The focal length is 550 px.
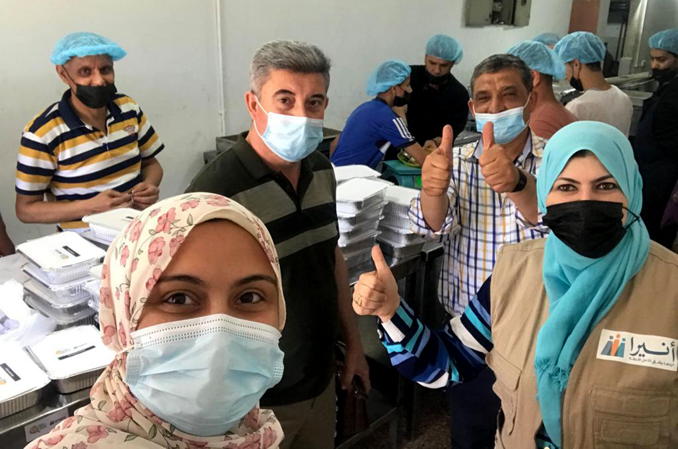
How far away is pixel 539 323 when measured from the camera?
123 cm

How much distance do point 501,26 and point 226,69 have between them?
3.45m

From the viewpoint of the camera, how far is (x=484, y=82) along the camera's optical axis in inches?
74.9

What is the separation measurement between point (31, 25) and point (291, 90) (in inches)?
74.9

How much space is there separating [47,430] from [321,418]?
755mm

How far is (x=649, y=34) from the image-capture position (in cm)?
714

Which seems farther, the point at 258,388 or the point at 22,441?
the point at 22,441

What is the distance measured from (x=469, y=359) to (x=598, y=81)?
2683mm

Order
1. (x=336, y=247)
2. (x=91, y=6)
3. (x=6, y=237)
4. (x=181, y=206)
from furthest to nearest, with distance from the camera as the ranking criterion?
1. (x=91, y=6)
2. (x=6, y=237)
3. (x=336, y=247)
4. (x=181, y=206)

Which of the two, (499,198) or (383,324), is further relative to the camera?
(499,198)

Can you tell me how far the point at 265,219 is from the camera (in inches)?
57.1

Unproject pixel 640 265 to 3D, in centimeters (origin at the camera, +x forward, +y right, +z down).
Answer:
(117, 65, 9)

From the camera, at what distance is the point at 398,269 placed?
2.16 metres

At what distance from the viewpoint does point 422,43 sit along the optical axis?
16.2ft

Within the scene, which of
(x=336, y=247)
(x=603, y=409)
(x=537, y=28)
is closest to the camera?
(x=603, y=409)

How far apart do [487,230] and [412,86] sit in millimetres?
2565

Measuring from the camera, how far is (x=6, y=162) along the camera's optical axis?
280cm

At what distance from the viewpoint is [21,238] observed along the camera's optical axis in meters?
2.97

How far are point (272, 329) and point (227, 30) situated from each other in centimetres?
310

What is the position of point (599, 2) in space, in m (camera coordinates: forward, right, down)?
(6.48, 3.09, -2.63)

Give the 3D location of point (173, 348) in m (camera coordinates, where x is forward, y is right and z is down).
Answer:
(0.79, -0.24, 0.18)

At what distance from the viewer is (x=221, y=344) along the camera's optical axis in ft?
2.62

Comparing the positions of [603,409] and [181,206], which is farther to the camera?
[603,409]
